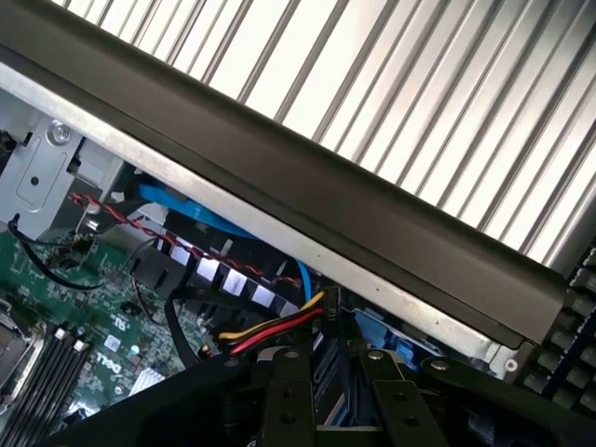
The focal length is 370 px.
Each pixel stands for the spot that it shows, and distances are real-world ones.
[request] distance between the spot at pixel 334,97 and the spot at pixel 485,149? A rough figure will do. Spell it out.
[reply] Fourteen centimetres.
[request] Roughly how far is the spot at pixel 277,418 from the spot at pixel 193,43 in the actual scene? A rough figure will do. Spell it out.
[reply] Thirty-six centimetres.
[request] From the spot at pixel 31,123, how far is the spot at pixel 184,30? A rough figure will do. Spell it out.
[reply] Seventeen centimetres.
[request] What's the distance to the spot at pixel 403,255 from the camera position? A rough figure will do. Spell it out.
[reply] Fifteen centimetres.
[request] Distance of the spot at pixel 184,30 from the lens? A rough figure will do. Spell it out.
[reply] Thirty-four centimetres.
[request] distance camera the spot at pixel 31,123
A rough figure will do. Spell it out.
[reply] Twenty-five centimetres.
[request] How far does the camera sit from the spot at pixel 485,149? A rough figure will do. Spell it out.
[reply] Thirty-two centimetres.
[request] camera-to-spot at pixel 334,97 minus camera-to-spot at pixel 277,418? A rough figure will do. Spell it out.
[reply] Twenty-six centimetres.
